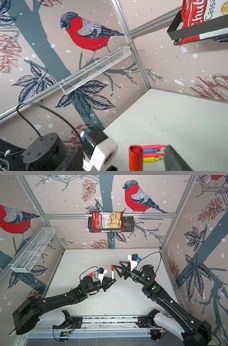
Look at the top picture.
### What's the camera's distance to the point at (5, 117) in cm? Answer in JSON.
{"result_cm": 59.3}

### How far away does the point at (193, 2) sit from the point where this was shot in cm? Answer in JSON.
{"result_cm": 36.5}

### Estimate how far the solid red pen cap @ (136, 166) lies from the point at (127, 144) in the physical scene. Report lengths in cm. Answer in JSON.
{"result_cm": 48.9}

### Please tell me the depth of the point at (214, 120) as seen from the camera. Report lengths in cm. Answer in JSON.
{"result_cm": 45.3}

### What's the distance between the point at (193, 2) and the point at (214, 120) in cm? Answer in JSON.
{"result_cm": 42.5}

